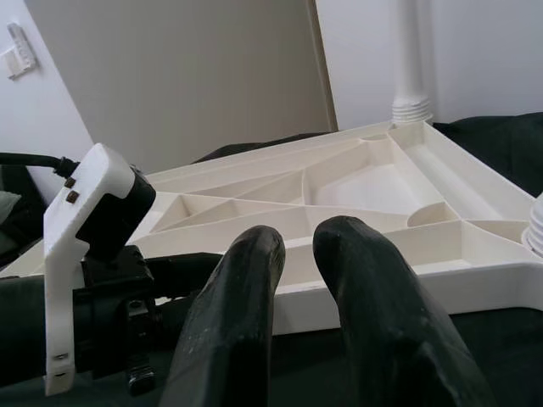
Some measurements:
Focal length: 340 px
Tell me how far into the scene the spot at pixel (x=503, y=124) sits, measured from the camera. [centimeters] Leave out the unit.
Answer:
42
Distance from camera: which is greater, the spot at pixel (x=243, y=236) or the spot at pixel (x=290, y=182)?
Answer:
spot at pixel (x=290, y=182)
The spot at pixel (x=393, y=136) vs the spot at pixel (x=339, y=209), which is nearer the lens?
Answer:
spot at pixel (x=339, y=209)
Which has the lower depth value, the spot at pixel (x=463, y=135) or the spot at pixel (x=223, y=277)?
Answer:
spot at pixel (x=223, y=277)
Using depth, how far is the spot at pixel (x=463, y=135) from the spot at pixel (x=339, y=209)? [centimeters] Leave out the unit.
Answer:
27
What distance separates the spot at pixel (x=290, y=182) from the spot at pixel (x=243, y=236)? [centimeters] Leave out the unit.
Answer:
33
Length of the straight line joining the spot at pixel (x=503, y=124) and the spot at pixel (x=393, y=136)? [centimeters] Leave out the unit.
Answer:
13
